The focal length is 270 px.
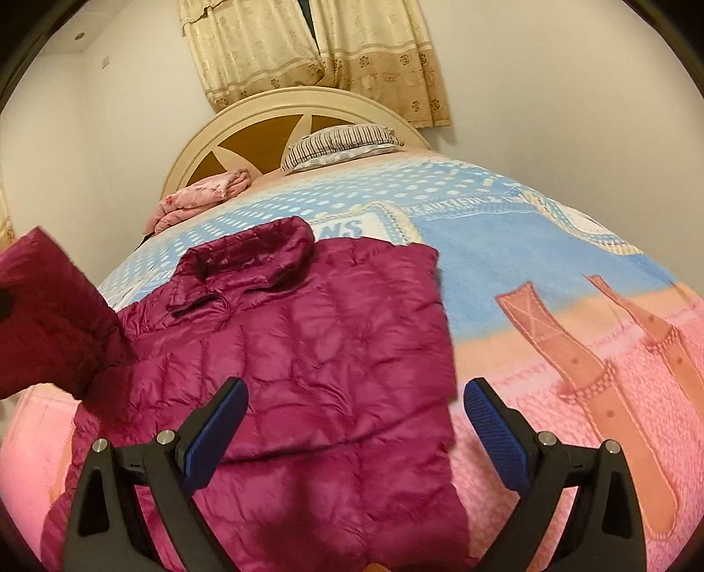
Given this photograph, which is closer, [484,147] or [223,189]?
[223,189]

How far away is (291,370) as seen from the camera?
192 mm

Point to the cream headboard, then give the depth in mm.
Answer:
(281, 106), 1187 mm

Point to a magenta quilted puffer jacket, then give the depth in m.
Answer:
(308, 343), 0.202 m

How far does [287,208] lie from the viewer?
639mm

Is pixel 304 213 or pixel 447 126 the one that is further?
pixel 447 126

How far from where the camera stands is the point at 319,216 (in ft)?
1.739

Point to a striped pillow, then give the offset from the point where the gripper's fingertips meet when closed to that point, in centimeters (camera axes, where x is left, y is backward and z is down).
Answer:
(343, 145), offset (5.6, -101.7, -78.7)

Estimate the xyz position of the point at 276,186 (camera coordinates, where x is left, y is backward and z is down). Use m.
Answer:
(0.315, -0.984, -0.463)

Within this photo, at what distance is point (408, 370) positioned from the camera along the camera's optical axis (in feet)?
0.548

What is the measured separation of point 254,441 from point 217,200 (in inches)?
45.25

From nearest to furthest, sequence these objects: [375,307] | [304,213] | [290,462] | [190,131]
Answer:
[290,462] < [375,307] < [304,213] < [190,131]

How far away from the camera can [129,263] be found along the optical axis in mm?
754

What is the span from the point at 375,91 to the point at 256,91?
0.693 m

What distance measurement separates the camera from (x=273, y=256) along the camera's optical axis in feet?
1.213

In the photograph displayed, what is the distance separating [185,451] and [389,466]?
0.109 metres

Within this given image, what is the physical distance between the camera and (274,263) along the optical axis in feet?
0.935

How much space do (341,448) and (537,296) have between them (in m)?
0.224

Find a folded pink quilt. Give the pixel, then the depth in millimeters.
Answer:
(198,200), 987 millimeters

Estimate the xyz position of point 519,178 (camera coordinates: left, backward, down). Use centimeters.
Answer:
(-107.1, -139.4, -80.5)

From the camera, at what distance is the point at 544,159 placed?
1.065m
